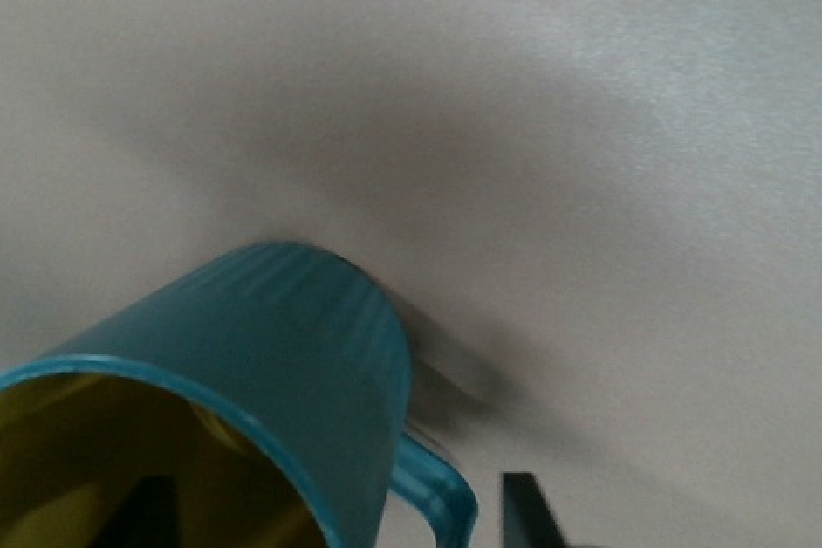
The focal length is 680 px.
**Question:** Sideways direction to move the gripper away from the small handle at column 440, row 545?
**Answer:** Left

**Question:** Toward the small handle at column 440, row 545, does the cup at column 198, row 431 need to move up or down in the image?
**Answer:** Down

**Question:** Which side of the jaws is the cup at column 198, row 431 on in the picture, left or right?
**Answer:** Left

**Question:** Would the gripper's fingertips stop short of the cup at column 198, row 431 on a forward move of 2 centimetres? Answer yes or no.
**Answer:** Yes

**Question:** Is it true that advancing the gripper 7 centimetres would make its fingertips undershoot the small handle at column 440, row 545? Answer yes or no.
**Answer:** No

